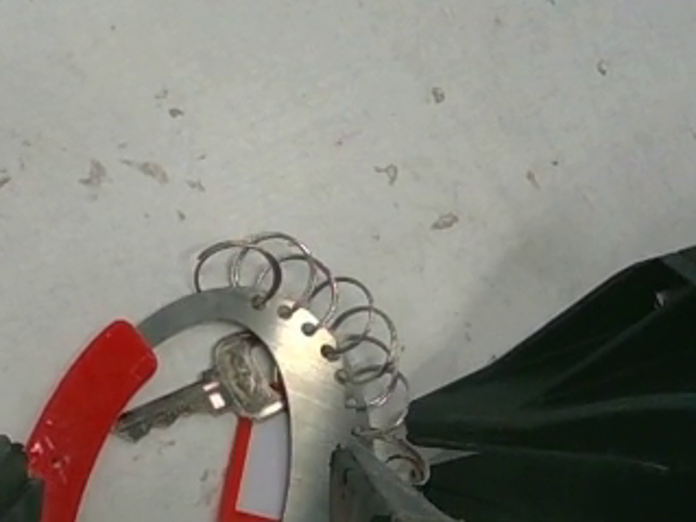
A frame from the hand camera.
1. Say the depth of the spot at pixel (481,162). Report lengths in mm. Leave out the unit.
324
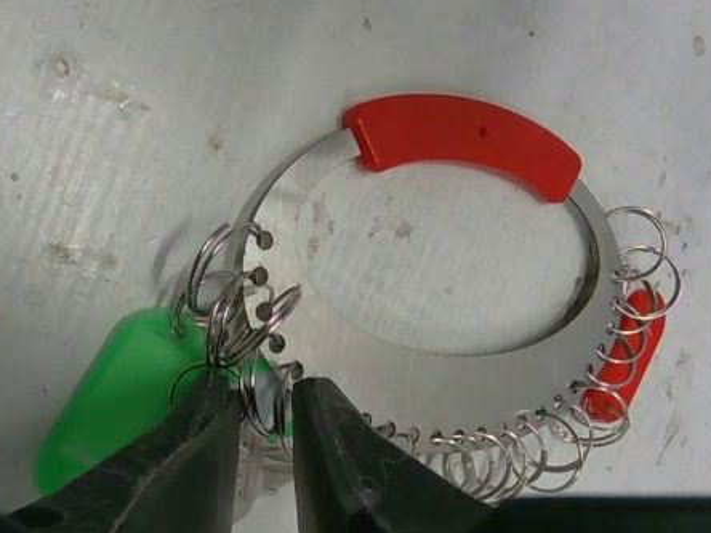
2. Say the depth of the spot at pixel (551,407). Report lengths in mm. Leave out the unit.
213
